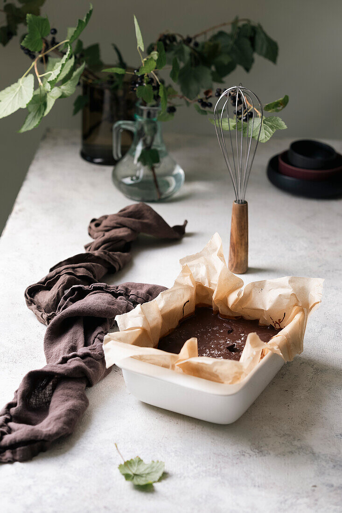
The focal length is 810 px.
The straight-line distance between the spot at (230, 393) and the white ceramic baking dish at pixel (198, 389) is 35 mm.
The camera depth at the crumpled baking paper is 1023 mm.
The chocolate ganache is at a depth of 990 mm.
A straight line from the dark glass vase at pixel (104, 119) to the crumpled baking paper at pixel (223, 299) would be 661 mm long.
Measured from the camera, the spot at (230, 393) is 867 mm away.
Looking at the glass carafe and the white ceramic baking dish, what sits nearer the lens is the white ceramic baking dish.
